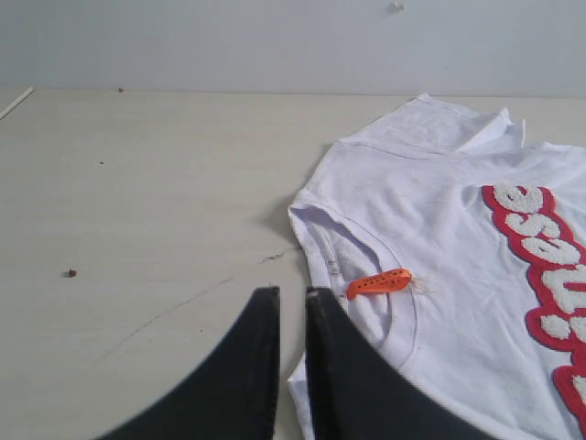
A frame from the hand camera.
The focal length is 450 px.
Would the orange tag seen at column 377, row 283 remain out ahead of the end effector after it moves 6.2 in forward? Return a boolean.
true
The orange tag seen at column 377, row 283, left of the hand or right of it?
right
